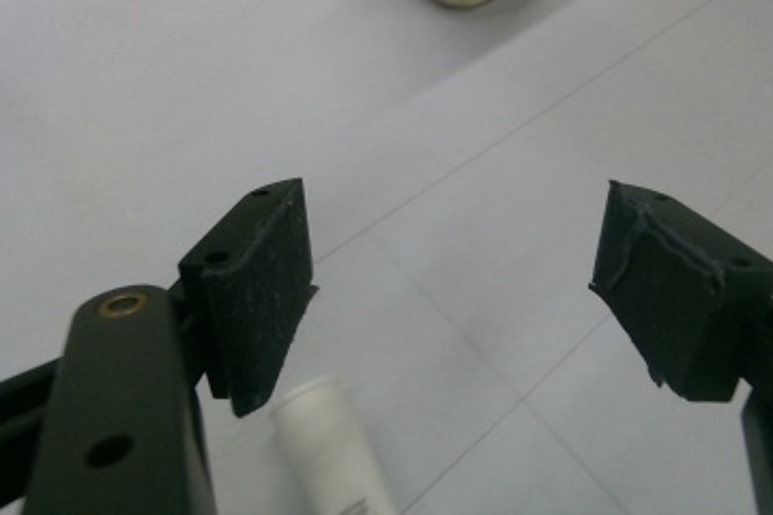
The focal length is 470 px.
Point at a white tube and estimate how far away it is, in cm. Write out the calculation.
Position in the image: (323, 440)
Endpoints: (298, 475), (365, 441)
Apparent size = √((365 - 298)² + (475 - 441)²) = 75 px
True size ≈ 2.1 cm
Distance = focal length × true size / apparent size = 470 × 2.1 / 75 = 13.2 cm
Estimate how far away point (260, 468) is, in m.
0.150
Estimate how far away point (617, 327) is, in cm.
17.9
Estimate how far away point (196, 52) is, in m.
0.248
